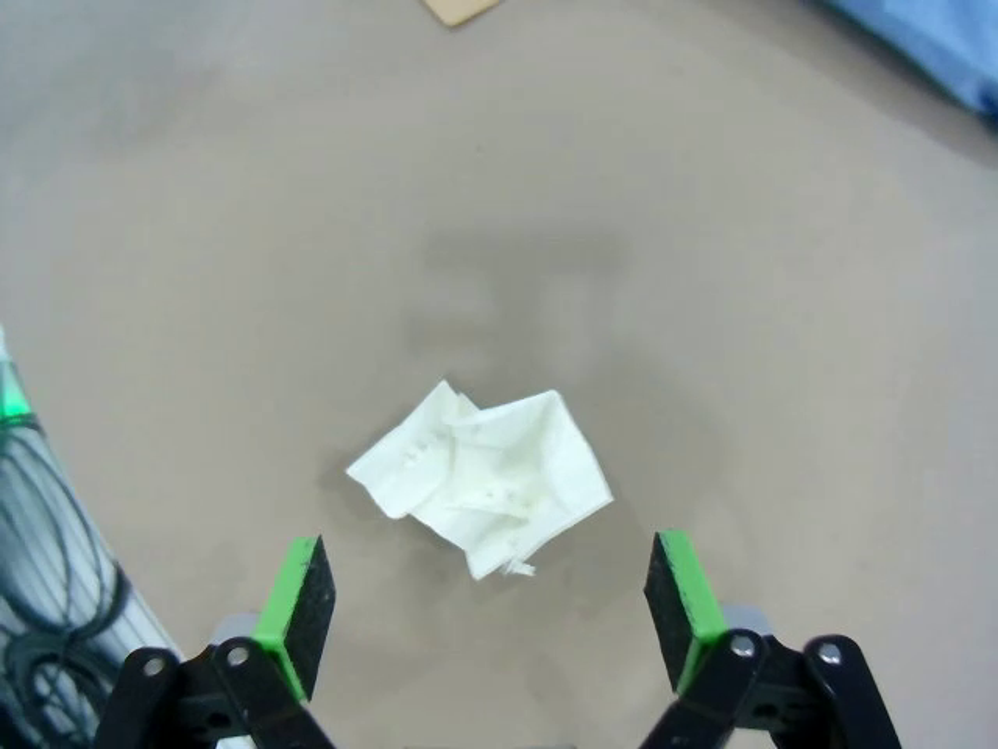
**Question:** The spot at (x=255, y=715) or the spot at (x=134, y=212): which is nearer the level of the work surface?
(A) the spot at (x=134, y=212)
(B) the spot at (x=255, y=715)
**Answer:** (A)

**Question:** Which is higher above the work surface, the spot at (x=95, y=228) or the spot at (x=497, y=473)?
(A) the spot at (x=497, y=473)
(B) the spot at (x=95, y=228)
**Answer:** (A)

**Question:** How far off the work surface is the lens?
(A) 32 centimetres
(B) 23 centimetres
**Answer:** (B)

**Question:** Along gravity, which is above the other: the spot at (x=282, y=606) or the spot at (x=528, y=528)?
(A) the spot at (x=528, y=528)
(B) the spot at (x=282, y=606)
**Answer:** (B)

